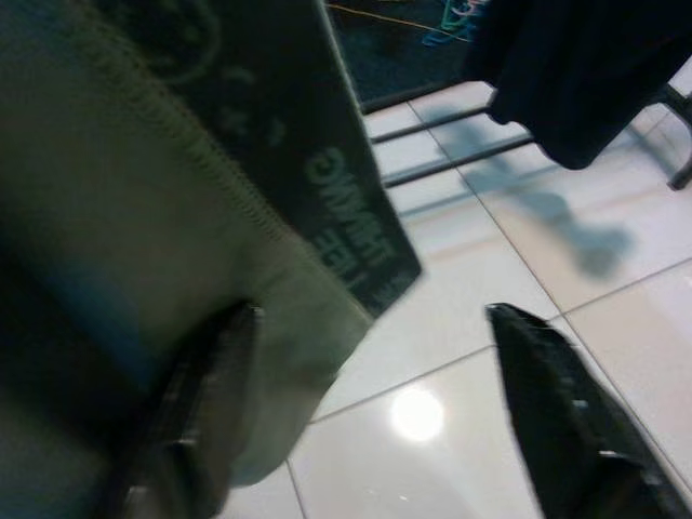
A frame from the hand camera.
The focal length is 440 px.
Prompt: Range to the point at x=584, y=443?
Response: Depth: 2.7 inches.

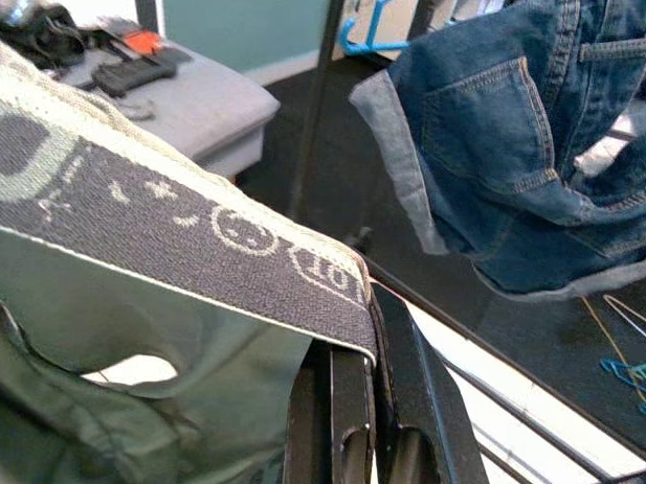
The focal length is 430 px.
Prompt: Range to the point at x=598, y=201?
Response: Depth: 15.7 inches.

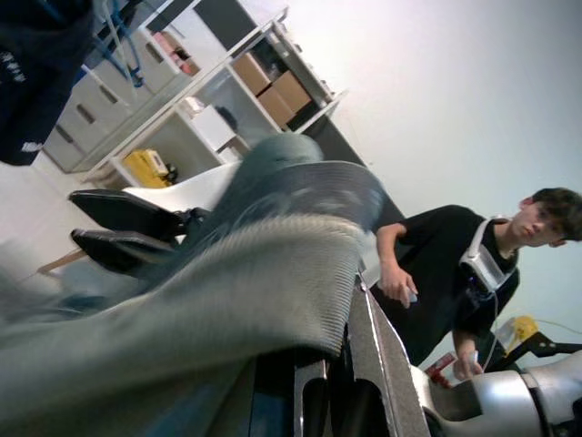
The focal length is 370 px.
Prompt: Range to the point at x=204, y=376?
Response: Depth: 3.0 inches.

